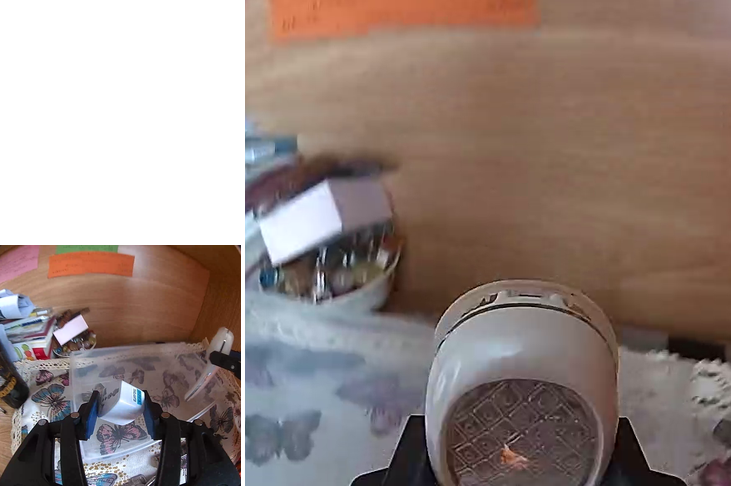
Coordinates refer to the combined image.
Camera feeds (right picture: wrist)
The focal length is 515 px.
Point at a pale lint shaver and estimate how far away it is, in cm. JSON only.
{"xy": [521, 424], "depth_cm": 10.1}
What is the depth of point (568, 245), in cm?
35.9
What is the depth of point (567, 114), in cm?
30.5
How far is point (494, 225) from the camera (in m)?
0.368
